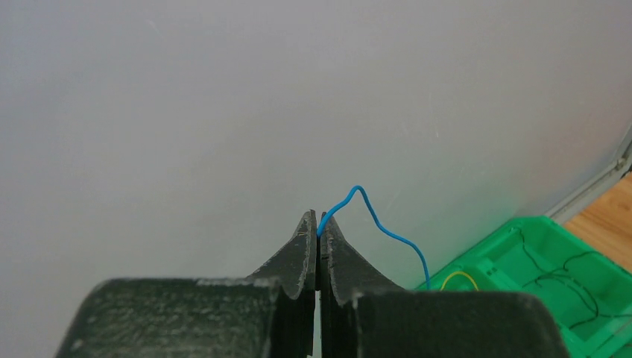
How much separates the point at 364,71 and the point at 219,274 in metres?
0.194

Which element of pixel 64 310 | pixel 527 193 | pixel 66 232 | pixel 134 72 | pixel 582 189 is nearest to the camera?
pixel 134 72

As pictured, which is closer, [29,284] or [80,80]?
[80,80]

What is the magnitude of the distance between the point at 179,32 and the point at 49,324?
209 millimetres

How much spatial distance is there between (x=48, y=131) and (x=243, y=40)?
0.347 ft

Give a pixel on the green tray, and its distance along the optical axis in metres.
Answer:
[522,253], 0.506 metres

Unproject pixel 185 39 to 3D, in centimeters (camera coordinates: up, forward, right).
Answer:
(7.2, 16.1, -6.8)

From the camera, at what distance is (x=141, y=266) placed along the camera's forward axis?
22.2cm

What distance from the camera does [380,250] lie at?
36.8 cm

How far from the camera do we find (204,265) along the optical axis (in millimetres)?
250

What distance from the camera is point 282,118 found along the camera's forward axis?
212 millimetres

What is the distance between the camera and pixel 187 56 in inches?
6.51

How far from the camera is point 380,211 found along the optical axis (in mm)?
324

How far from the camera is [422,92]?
0.855ft

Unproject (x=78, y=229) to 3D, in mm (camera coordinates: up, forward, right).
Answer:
(-28, 187, -143)

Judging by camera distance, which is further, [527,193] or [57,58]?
[527,193]

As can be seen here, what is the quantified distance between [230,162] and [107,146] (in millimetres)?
68

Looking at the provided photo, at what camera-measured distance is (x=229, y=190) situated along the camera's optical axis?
0.223 metres

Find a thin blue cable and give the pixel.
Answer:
(379, 226)
